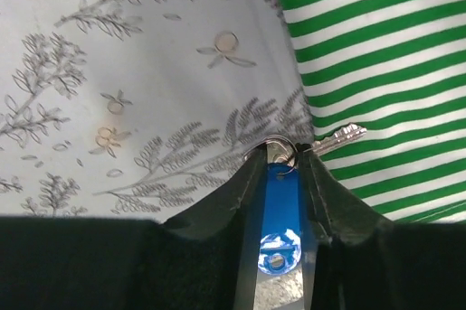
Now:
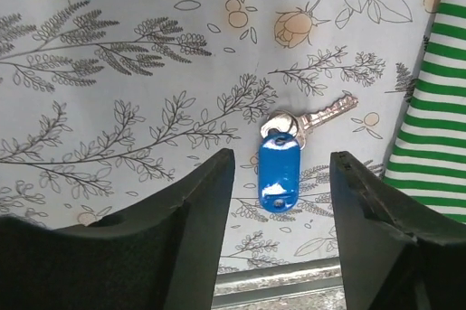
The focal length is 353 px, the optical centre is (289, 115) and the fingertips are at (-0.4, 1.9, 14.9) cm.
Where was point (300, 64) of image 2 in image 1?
out of view
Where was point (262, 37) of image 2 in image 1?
out of view
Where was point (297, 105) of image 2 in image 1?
[116, 56]
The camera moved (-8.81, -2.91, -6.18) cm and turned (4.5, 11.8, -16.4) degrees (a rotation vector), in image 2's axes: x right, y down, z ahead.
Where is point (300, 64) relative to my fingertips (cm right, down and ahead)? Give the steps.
Match in image 1: out of view, so can't triangulate
Estimated depth ≈ 17.4 cm
Right of the camera = (x - centre x) × depth / focal length = (300 - 289) × 17.4 / 353 = 0.5 cm
Down from the camera = (y - centre y) × depth / focal length = (64 - 115) × 17.4 / 353 = -2.5 cm
Offset = (right, down, depth) - fingertips = (0.5, -2.5, 17.4) - (-0.4, 1.9, 14.9) = (0.9, -4.4, 2.5) cm
Is that point where the fingertips would close? no
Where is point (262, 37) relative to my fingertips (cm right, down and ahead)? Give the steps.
Match in image 1: out of view, so can't triangulate
Estimated depth ≈ 16.7 cm
Right of the camera = (x - centre x) × depth / focal length = (262 - 289) × 16.7 / 353 = -1.3 cm
Down from the camera = (y - centre y) × depth / focal length = (37 - 115) × 16.7 / 353 = -3.7 cm
Offset = (right, down, depth) - fingertips = (-1.3, -3.7, 16.7) - (-0.4, 1.9, 14.9) = (-0.9, -5.6, 1.8) cm
Is that point where the fingertips would close? no
